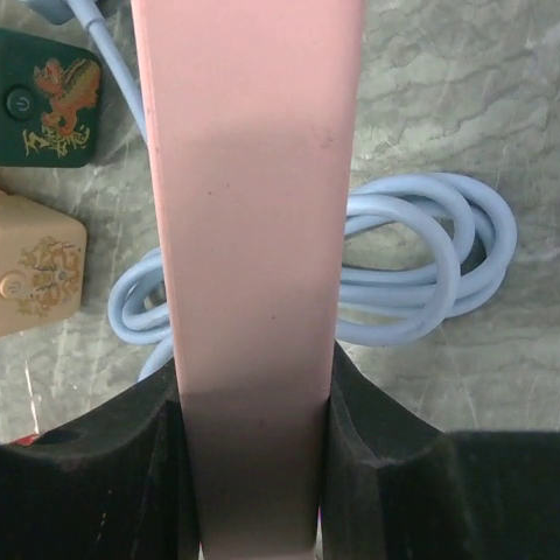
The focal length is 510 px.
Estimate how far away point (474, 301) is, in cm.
18.1
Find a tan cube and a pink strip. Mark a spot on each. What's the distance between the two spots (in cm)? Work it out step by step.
Tan cube: pixel (2, 245), depth: about 23.0 cm
Pink strip: pixel (246, 61), depth: about 6.0 cm
Offset in the image plane: about 12.5 cm
Depth offset = 23.0 - 6.0 = 17.0 cm
Straight-line distance = sqrt(offset in the image plane^2 + depth offset^2) = sqrt(12.5^2 + 17.0^2) = 21.1 cm
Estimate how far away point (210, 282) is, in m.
0.075
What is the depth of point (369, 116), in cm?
19.6
